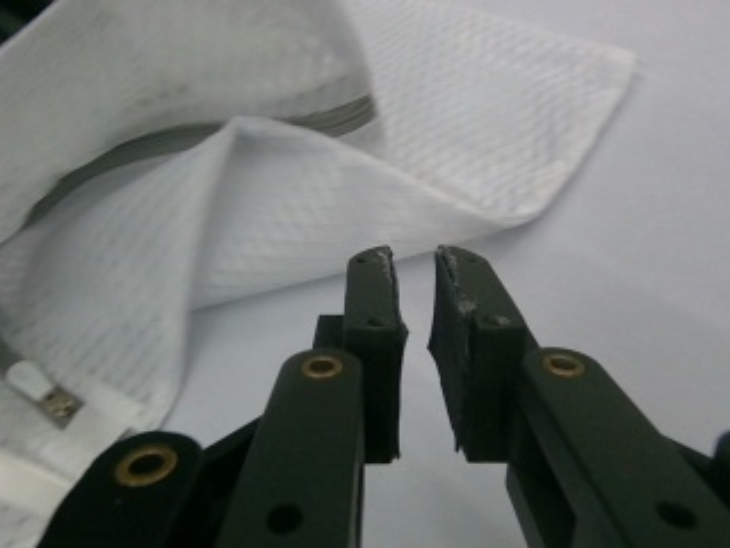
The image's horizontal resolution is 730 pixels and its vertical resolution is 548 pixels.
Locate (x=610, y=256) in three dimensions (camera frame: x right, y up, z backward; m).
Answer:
(0.083, 0.006, -0.164)

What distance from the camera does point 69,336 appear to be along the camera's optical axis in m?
0.207

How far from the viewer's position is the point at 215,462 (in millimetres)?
62

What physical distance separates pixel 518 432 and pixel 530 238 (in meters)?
0.112

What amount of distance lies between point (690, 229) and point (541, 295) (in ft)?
0.177

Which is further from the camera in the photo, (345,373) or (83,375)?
(83,375)

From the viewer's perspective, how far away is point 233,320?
193mm

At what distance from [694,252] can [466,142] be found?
3.59 inches

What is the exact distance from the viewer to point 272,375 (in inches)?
7.01

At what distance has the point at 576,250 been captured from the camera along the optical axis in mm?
169

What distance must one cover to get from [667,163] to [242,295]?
0.165 metres

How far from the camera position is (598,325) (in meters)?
0.155

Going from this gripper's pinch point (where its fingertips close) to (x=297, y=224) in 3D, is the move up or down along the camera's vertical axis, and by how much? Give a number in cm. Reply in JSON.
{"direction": "up", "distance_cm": 2.4}

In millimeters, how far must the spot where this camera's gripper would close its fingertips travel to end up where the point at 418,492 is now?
70

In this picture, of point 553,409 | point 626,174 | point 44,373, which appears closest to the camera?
point 553,409

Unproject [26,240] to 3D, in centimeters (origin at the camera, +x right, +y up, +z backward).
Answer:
(-14.5, 1.4, -21.7)

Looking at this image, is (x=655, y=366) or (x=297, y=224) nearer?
(x=655, y=366)

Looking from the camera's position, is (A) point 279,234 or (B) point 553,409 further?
(A) point 279,234

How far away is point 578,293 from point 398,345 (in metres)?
0.106

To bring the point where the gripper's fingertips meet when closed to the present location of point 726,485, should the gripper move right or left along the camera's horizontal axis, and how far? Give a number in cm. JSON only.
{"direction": "right", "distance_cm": 2.9}

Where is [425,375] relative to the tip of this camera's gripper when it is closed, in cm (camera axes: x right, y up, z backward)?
(0.7, -2.7, -5.1)

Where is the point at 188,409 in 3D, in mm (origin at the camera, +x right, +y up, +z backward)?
(-64, -49, -181)

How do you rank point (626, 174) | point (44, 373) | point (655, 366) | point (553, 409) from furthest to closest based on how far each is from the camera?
point (44, 373)
point (626, 174)
point (655, 366)
point (553, 409)

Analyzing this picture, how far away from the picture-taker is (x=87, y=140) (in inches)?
7.28

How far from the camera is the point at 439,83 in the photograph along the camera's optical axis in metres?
0.217

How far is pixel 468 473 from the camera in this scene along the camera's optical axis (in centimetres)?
14.7

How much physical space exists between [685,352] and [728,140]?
0.083 m
